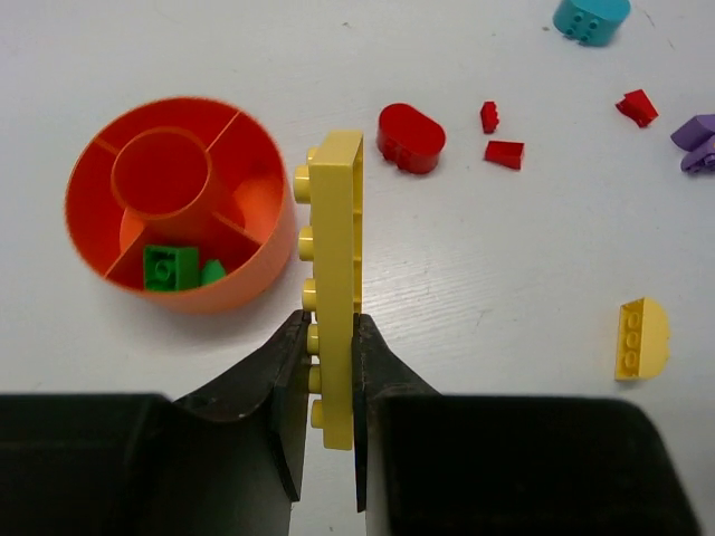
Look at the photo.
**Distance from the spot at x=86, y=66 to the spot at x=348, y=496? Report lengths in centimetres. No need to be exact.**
Roughly 47 cm.

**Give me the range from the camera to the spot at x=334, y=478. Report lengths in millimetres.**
The depth is 331 mm.

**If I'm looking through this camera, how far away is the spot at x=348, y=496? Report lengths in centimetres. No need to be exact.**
32 cm or so.

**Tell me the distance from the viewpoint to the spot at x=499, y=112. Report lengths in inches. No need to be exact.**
The camera is 17 in from the spot at x=499, y=112.

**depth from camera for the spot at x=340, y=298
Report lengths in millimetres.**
It's 115 mm away.

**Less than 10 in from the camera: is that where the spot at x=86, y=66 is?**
no

